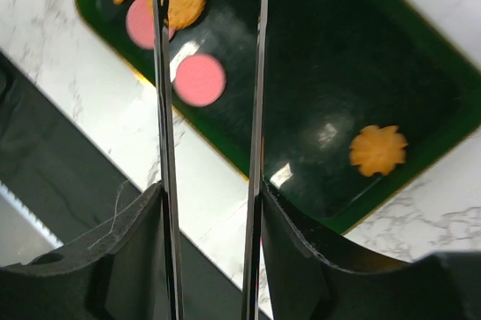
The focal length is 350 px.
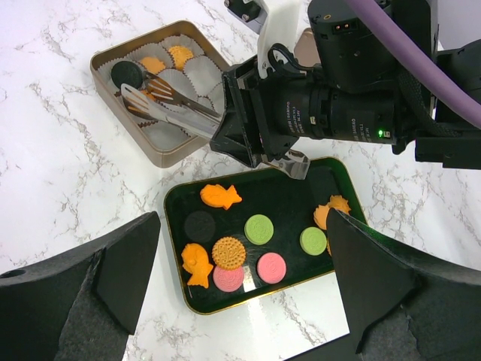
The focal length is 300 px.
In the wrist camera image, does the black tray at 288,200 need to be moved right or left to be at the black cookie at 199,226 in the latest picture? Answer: Left.
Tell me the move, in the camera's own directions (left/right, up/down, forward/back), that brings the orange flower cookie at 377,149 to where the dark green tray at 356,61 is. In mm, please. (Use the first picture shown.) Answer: 18 millimeters to the left / 71 millimeters up / 1 millimeter back.
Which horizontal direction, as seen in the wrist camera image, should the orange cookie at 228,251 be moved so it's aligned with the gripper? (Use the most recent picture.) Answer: Right.
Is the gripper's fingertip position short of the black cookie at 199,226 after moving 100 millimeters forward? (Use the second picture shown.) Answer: Yes.
